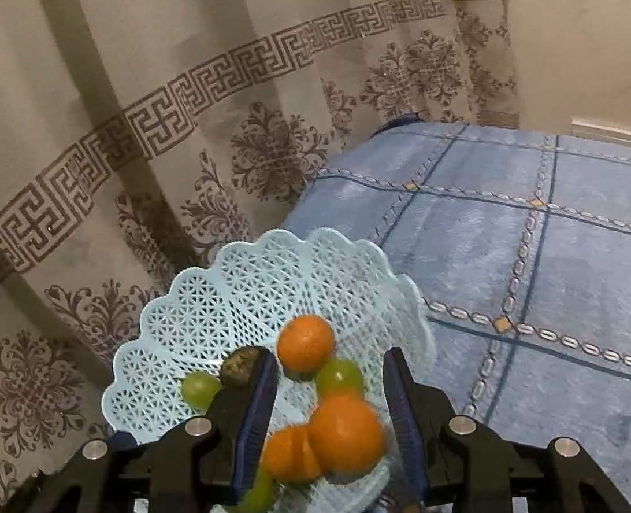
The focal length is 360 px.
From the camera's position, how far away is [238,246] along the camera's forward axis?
27.5cm

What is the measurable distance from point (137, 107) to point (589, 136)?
1076 mm

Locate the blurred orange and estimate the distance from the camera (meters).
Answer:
(346, 435), 0.141 meters

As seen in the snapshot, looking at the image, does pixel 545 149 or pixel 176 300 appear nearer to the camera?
pixel 176 300

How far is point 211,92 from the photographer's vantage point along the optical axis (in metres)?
0.36

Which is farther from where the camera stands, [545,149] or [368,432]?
[545,149]

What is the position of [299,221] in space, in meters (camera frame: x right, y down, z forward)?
(-0.016, -0.036, 0.361)

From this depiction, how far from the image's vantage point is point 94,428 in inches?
12.49

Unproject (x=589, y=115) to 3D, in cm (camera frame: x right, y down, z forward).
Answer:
(76.1, -40.5, 71.9)

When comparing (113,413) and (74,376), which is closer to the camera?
(113,413)

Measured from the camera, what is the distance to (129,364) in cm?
23.1

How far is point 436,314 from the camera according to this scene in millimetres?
231

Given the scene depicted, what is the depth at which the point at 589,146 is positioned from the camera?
31.0cm

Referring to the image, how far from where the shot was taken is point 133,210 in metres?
0.33

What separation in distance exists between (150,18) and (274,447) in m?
0.33

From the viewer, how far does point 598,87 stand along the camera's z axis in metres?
0.65

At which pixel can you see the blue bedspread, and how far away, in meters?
[592,262], 0.206 meters

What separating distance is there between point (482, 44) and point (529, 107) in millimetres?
235

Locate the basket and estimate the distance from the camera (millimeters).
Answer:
[195,314], 275 millimeters

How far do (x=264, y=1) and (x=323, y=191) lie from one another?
226 millimetres
